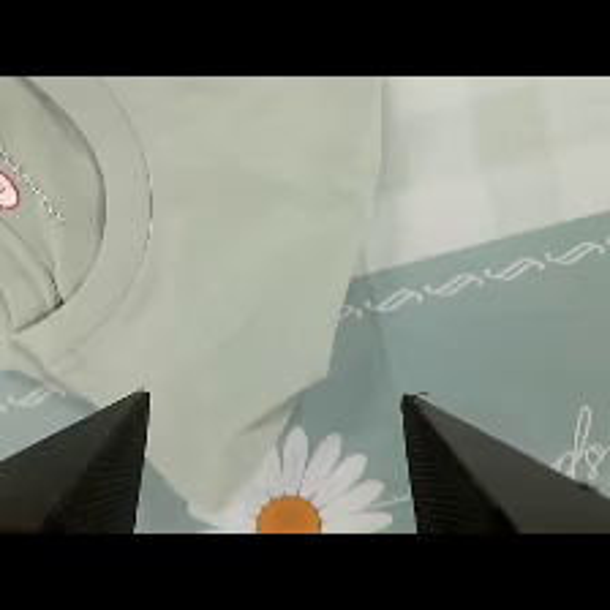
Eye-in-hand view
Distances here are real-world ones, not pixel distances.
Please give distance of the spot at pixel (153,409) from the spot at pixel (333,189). The distance is about 16.2cm.
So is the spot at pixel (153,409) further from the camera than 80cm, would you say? No
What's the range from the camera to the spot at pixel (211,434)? It's 38.1cm away.
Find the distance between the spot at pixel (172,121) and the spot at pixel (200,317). approx 10.8cm
